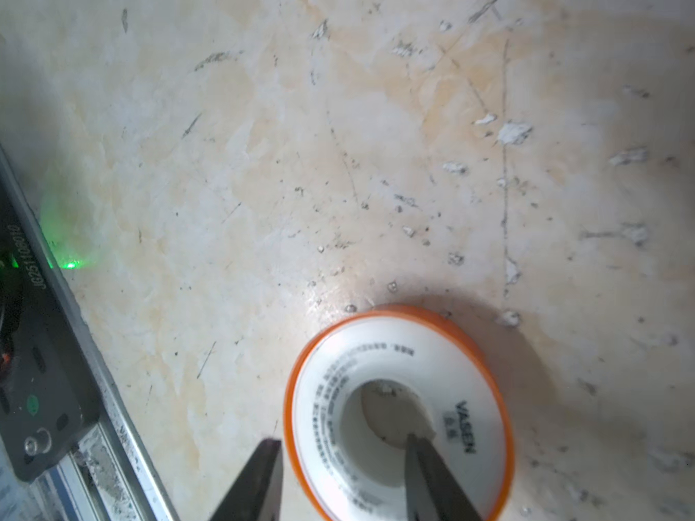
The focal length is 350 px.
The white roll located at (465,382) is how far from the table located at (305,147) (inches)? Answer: The actual distance between the table located at (305,147) and the white roll located at (465,382) is close to 3.9 inches.
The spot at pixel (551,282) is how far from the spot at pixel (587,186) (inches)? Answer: The actual distance between the spot at pixel (587,186) and the spot at pixel (551,282) is close to 1.2 inches.
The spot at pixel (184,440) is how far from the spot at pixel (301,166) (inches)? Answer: The actual distance between the spot at pixel (301,166) and the spot at pixel (184,440) is close to 5.2 inches.
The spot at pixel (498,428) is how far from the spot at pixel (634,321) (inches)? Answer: The actual distance between the spot at pixel (634,321) and the spot at pixel (498,428) is close to 2.1 inches.
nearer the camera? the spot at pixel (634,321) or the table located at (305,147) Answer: The spot at pixel (634,321) and the table located at (305,147) differ in depth, and the closer of them is the spot at pixel (634,321).
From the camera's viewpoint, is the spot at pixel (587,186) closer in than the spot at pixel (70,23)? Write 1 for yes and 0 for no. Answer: 1
